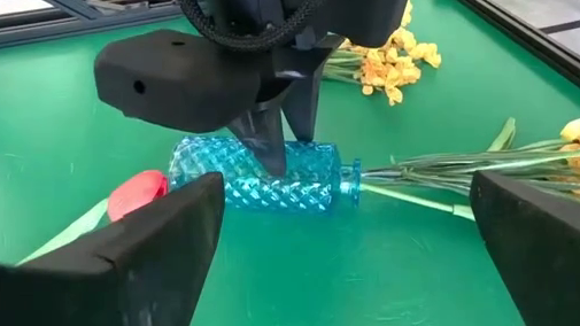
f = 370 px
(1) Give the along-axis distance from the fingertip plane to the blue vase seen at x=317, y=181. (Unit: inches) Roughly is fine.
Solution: 5in
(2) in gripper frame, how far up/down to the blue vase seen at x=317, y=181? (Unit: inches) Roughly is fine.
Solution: Down: 3in
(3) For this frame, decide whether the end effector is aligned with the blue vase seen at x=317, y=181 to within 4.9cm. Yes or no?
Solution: No
